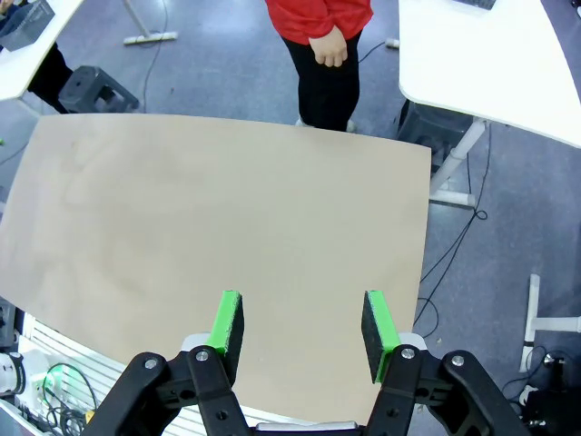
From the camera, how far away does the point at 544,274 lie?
1373 millimetres

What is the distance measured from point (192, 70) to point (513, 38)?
1.831 meters

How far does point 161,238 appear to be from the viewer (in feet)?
2.224

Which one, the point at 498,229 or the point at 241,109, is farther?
the point at 241,109

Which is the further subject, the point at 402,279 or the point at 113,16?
the point at 113,16

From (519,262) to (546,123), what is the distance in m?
1.009

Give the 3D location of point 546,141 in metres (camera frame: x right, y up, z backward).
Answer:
(1.562, 0.525, -1.542)

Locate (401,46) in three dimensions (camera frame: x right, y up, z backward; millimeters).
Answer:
(292, 479, -753)

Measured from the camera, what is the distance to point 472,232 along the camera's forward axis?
1472mm

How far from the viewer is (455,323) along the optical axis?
4.520ft

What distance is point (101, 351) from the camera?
0.626 metres

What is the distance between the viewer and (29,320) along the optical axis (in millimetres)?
813

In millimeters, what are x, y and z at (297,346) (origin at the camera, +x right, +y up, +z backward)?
(9, -227, -595)

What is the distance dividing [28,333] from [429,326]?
1.636 meters

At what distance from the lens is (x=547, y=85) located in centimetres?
68.6

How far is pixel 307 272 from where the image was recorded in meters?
0.628

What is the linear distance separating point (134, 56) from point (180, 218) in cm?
206.6

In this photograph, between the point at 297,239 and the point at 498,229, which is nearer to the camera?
the point at 297,239

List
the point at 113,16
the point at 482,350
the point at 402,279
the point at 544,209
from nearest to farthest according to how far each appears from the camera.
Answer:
the point at 402,279 → the point at 482,350 → the point at 544,209 → the point at 113,16

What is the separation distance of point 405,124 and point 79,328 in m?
1.370

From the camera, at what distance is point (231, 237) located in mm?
662

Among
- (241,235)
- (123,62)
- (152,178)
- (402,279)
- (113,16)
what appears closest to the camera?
(402,279)

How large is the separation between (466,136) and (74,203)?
1.202m
